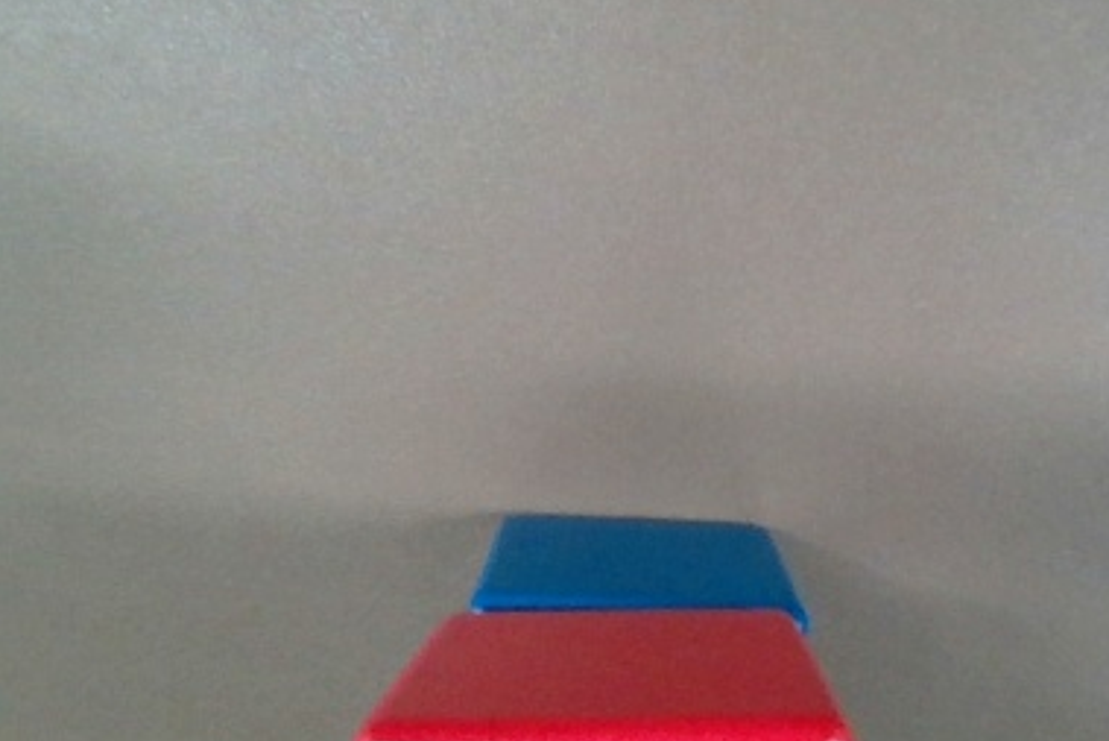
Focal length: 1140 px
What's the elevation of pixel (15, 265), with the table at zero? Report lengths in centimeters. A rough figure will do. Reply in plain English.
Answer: Its height is 0 centimeters.
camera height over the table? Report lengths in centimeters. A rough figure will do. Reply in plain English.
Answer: The camera is at 21 centimeters.
